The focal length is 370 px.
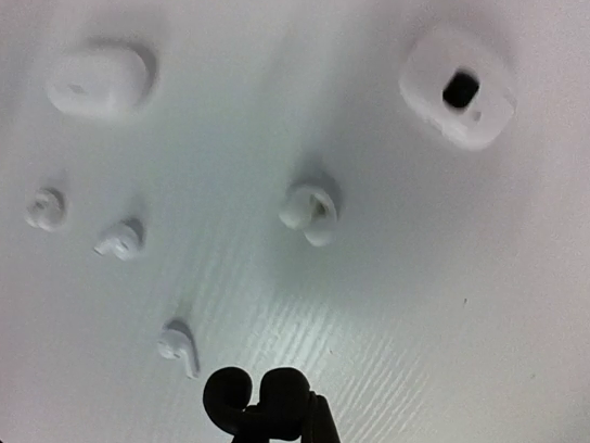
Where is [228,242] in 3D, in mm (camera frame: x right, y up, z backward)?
(-33, -10, -183)

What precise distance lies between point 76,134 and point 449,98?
0.200 metres

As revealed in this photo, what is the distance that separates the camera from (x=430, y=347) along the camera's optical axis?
17.4cm

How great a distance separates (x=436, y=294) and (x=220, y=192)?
0.118 meters

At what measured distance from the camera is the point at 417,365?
0.176 metres

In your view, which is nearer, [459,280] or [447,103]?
[447,103]

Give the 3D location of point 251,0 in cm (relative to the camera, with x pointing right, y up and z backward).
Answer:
(-2.2, 11.6, -17.2)

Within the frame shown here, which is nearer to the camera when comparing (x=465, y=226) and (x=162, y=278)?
(x=465, y=226)

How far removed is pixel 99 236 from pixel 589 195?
0.895 feet

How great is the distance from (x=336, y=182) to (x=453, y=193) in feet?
0.186

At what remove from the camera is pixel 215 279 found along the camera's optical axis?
0.185 meters

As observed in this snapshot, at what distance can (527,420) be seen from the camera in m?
0.169

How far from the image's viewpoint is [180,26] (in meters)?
0.178

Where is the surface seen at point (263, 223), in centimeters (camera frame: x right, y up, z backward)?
(-1.5, -0.1, -18.0)

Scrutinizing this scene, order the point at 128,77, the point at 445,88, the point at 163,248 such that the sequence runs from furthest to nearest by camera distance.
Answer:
the point at 163,248 → the point at 128,77 → the point at 445,88

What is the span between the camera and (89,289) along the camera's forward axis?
19.7 centimetres

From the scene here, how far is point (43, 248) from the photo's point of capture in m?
0.200

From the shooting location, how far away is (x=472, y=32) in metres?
0.159

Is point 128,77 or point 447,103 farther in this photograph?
point 128,77

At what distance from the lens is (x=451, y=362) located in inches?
6.82

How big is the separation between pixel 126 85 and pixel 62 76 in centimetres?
4.8

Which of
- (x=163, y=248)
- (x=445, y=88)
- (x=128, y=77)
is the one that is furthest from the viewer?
(x=163, y=248)

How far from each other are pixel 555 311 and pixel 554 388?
1.95 inches
